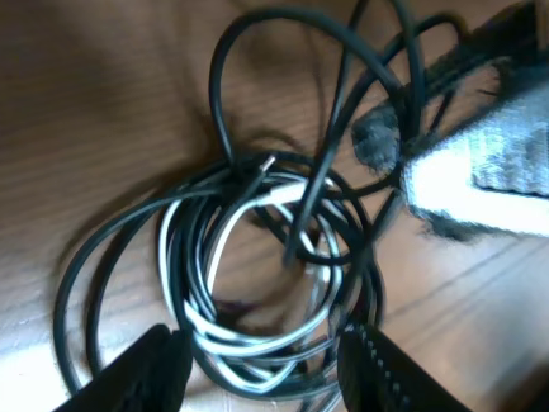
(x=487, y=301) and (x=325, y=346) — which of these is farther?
(x=487, y=301)

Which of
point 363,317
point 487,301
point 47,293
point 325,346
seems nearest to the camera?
point 47,293

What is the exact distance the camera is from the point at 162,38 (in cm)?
18.2

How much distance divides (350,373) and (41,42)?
0.16 meters

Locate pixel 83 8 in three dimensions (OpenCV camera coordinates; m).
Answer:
(-0.078, -0.080, 0.164)

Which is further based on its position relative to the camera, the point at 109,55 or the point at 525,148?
the point at 109,55

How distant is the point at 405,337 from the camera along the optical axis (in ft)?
0.88

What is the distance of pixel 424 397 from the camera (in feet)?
0.21

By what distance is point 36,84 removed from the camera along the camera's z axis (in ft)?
0.51

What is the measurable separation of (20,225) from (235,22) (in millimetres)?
129

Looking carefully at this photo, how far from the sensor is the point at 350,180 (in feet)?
0.79

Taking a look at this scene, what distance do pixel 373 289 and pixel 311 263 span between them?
0.158 ft

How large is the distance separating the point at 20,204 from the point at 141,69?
2.93 inches

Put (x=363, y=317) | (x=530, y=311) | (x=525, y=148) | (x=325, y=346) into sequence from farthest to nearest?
(x=530, y=311)
(x=363, y=317)
(x=325, y=346)
(x=525, y=148)

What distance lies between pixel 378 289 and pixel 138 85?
164 mm

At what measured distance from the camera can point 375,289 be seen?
23.3 cm

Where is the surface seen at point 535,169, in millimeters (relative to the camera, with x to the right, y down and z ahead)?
(59, -8, 94)

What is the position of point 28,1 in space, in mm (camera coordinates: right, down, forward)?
(-94, -78, 154)

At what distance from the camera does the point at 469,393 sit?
30.5 centimetres

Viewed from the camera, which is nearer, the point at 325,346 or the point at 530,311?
the point at 325,346

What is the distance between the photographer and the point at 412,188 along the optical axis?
97mm

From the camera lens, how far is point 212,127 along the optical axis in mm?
195

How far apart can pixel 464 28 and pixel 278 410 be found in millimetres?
278
